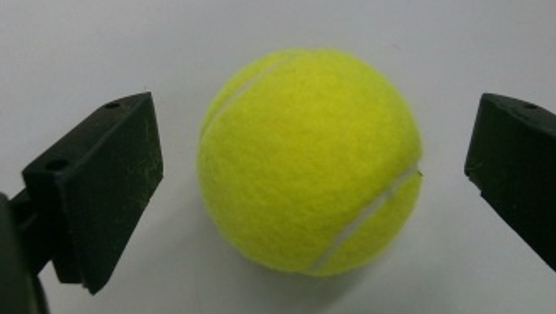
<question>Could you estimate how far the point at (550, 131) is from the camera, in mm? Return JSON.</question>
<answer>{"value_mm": 72}</answer>
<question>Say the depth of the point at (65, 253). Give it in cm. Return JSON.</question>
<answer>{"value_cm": 7.0}</answer>
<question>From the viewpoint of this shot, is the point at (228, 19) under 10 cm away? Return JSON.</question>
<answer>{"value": false}</answer>
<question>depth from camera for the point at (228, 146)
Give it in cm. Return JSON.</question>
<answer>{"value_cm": 8.9}</answer>
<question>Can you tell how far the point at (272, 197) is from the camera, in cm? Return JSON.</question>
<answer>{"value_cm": 8.4}</answer>
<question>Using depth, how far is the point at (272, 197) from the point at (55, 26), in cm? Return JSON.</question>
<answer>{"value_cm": 14.5}</answer>
